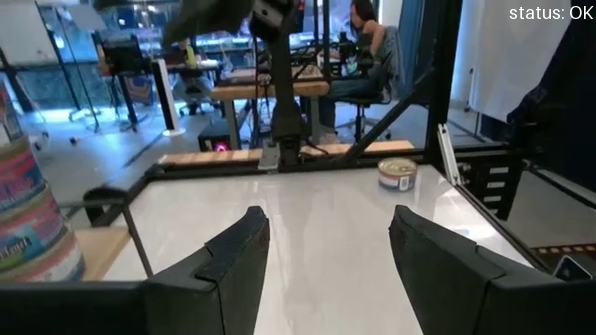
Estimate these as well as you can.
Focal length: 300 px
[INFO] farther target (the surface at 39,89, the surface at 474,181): surface at 39,89
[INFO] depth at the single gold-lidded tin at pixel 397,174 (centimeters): 64.0
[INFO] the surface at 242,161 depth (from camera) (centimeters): 82.6
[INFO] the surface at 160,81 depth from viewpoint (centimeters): 350.4
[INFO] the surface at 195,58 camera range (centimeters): 366.6
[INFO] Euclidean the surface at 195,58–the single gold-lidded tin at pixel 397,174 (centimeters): 364.0
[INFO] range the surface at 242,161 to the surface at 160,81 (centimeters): 322.4
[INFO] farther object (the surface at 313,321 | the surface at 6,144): surface at 313,321
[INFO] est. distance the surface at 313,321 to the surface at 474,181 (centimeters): 61.6
